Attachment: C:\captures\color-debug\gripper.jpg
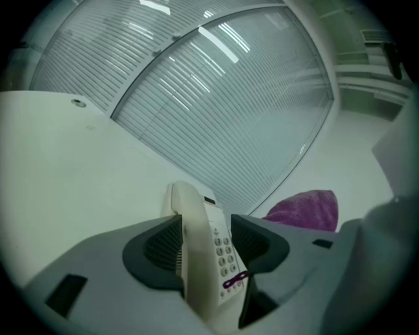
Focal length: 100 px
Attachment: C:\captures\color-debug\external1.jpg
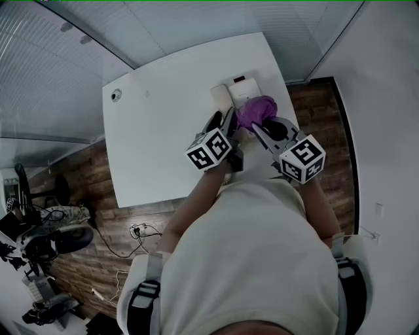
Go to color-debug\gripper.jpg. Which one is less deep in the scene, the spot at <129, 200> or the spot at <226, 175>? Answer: the spot at <129, 200>
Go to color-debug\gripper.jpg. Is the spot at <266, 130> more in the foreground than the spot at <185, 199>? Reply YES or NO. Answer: NO
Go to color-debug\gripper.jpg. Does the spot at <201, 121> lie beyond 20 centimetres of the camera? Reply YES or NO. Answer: YES
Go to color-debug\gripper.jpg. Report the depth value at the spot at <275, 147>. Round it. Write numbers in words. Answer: fifty-eight centimetres
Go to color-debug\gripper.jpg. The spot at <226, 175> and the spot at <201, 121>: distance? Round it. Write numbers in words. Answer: thirty-two centimetres
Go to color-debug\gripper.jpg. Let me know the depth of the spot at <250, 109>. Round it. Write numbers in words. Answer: forty-four centimetres
